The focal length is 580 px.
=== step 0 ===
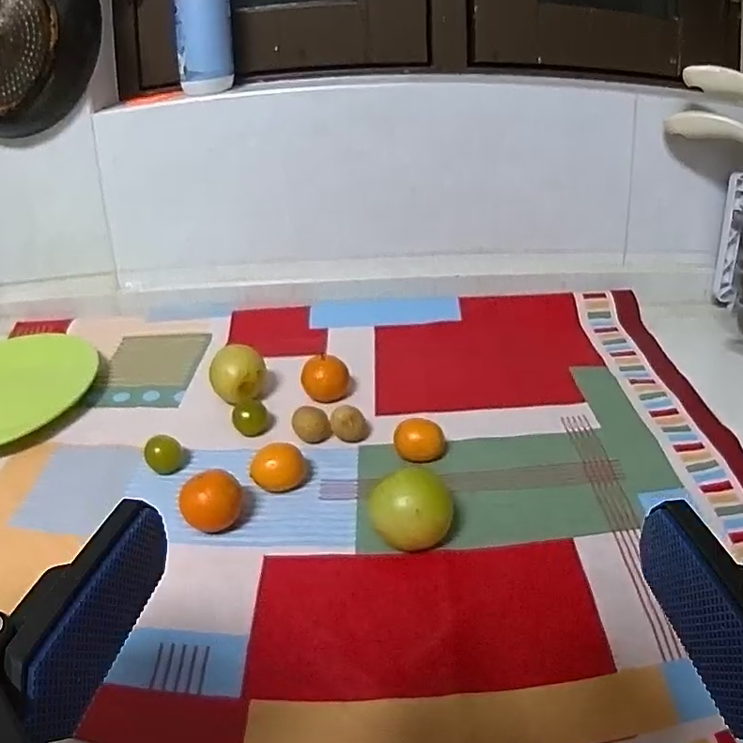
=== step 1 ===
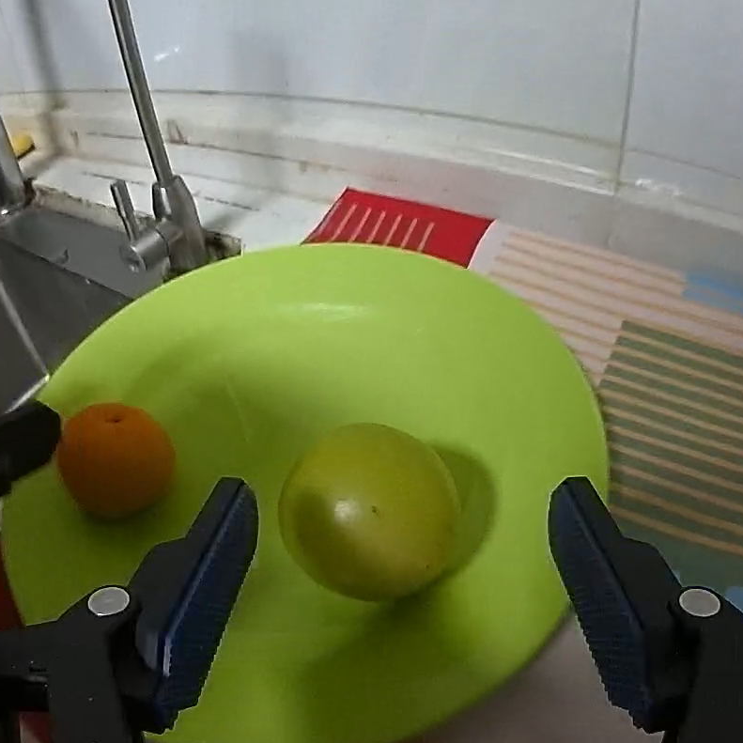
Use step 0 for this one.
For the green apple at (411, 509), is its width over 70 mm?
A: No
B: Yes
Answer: A
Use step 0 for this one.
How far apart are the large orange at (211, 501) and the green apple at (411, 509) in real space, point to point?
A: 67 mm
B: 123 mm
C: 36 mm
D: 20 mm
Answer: B
